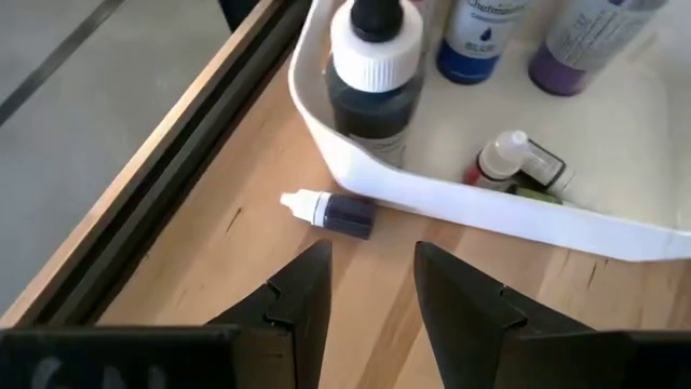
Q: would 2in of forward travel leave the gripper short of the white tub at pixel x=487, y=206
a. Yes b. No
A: b
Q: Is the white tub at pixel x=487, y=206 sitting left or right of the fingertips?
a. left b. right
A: b
